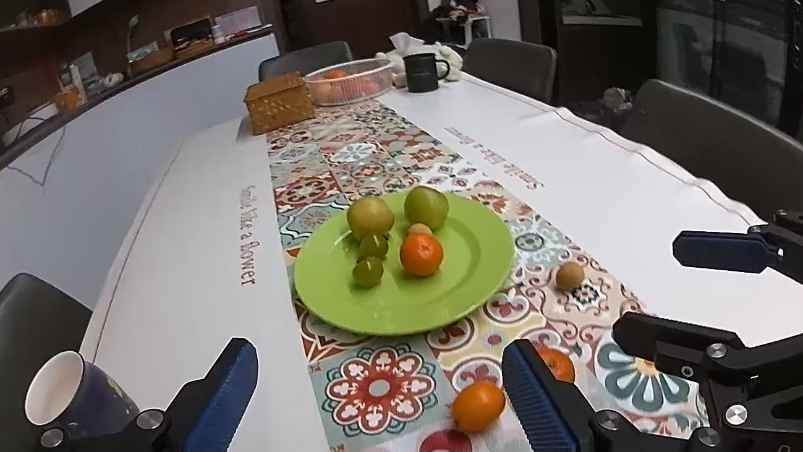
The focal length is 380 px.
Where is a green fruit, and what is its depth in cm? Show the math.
Pixel: (426, 206)
Opposite edges: (405, 200), (447, 214)
Span in the image = sqrt((447 - 405)**2 + (214 - 200)**2) = 44 px
Physical span ~ 4.7 cm
Depth = focal length * physical span / span in the image = 380 * 4.7 / 44 = 40.6 cm
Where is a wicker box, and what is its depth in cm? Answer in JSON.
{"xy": [279, 101], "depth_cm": 85.2}
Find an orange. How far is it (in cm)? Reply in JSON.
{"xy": [478, 405], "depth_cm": 22.2}
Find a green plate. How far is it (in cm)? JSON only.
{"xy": [478, 245], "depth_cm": 37.4}
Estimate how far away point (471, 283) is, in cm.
33.1
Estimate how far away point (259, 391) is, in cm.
29.0
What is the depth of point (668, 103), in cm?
46.5
